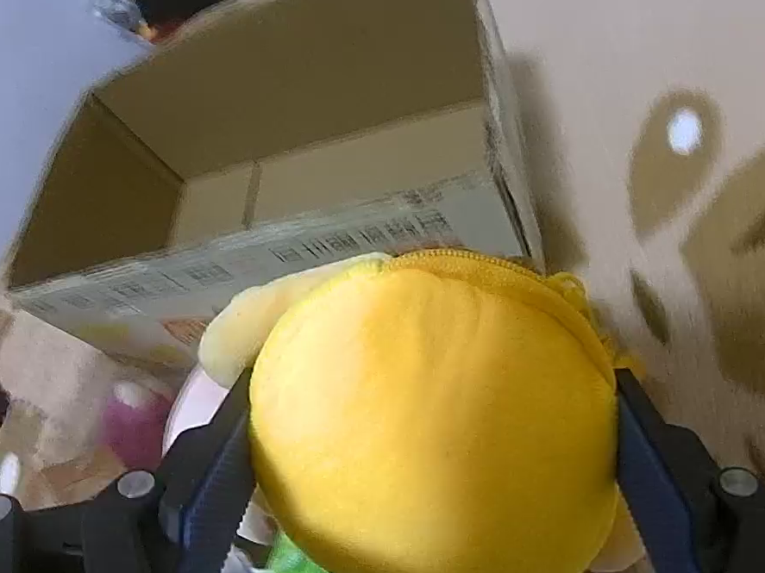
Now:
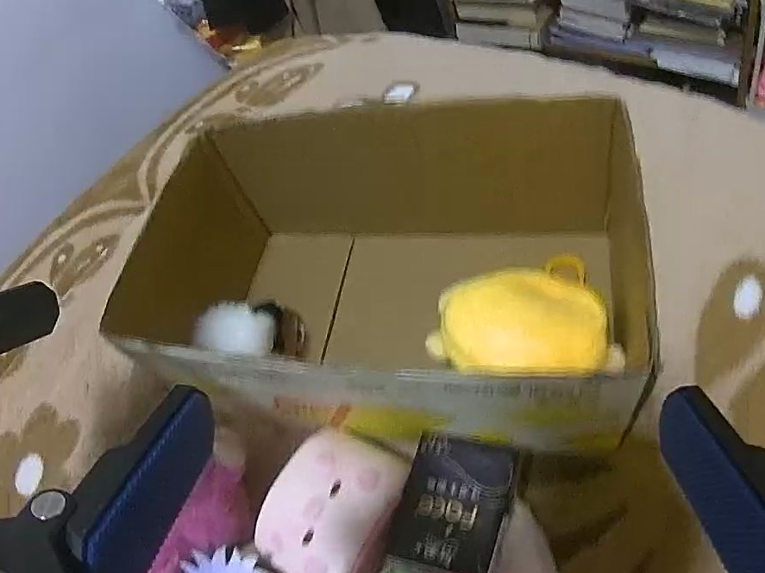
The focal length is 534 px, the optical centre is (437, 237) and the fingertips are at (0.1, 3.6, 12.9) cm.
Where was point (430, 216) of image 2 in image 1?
[322, 118]
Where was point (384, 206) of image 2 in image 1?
[274, 119]
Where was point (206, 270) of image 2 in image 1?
[114, 221]
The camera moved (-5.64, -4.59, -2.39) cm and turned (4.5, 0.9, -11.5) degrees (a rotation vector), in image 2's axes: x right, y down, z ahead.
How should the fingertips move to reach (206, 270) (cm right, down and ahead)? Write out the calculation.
In image 1: (114, 221)
Lens distortion: too large to triangulate
Depth by eye ≈ 30.5 cm
Right of the camera ≈ -14.1 cm
Down from the camera ≈ 2.0 cm
From the fingertips = (right, down, depth) − fingertips = (-14.1, 2.0, 30.5) − (0.1, 3.6, 12.9) = (-14.2, -1.6, 17.6) cm
Between the fingers? no
